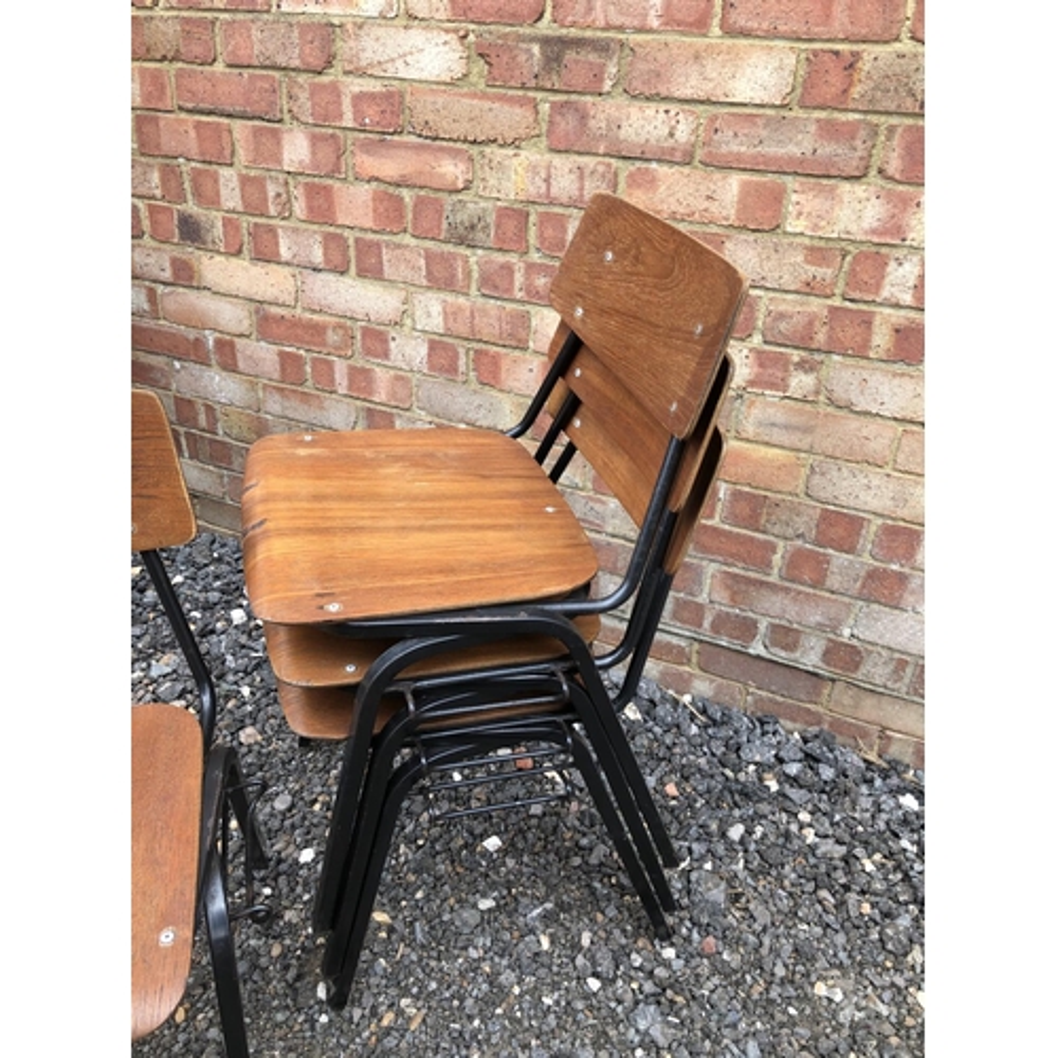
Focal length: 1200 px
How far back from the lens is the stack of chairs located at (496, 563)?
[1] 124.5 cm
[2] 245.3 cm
[1]
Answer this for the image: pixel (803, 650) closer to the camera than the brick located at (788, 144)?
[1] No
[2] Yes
[1]
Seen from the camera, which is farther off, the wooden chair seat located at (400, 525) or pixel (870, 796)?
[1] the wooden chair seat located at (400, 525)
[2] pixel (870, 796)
[2]
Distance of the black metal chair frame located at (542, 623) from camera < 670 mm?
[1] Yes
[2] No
[2]
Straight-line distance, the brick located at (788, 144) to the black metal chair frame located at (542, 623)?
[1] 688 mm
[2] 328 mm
[1]
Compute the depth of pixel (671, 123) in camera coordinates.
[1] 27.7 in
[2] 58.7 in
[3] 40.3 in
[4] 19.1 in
[2]
